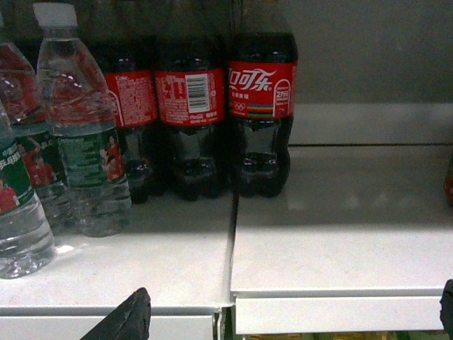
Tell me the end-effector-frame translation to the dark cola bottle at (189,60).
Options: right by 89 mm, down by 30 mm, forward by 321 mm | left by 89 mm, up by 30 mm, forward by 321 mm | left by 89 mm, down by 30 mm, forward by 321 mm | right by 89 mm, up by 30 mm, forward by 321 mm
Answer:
left by 89 mm, up by 30 mm, forward by 321 mm
